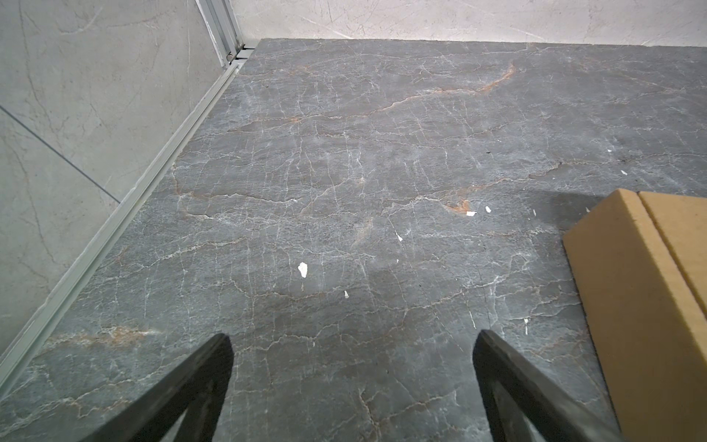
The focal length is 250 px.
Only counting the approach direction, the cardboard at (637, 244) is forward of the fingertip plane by 4 centimetres.
